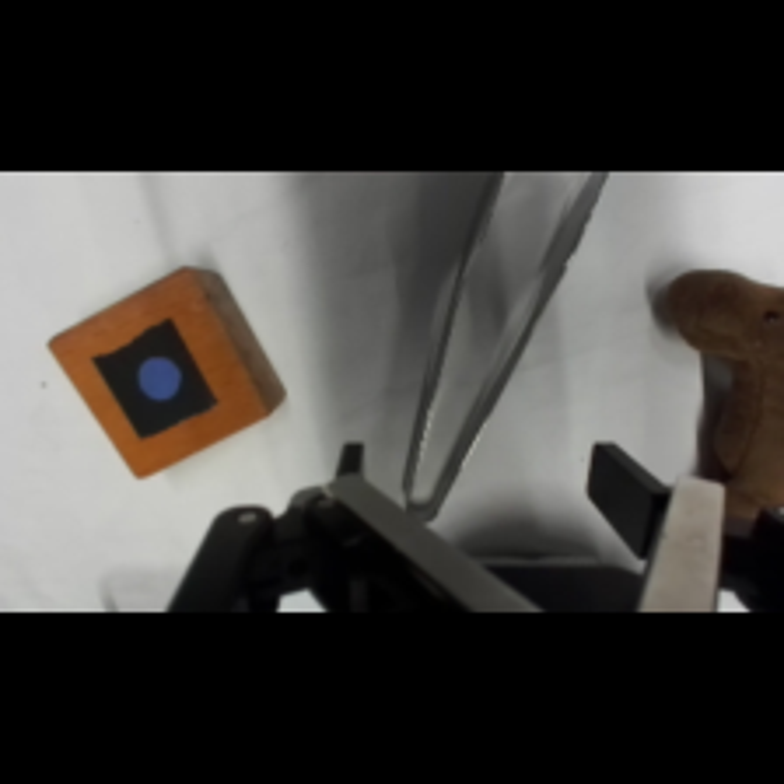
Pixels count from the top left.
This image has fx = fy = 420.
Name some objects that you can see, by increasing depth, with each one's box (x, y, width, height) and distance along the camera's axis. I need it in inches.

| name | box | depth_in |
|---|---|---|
| brown toy animal | [668, 273, 116, 252] | 8.8 |
| orange wooden block | [49, 270, 235, 210] | 9.1 |
| metal tongs | [402, 172, 207, 353] | 10.0 |

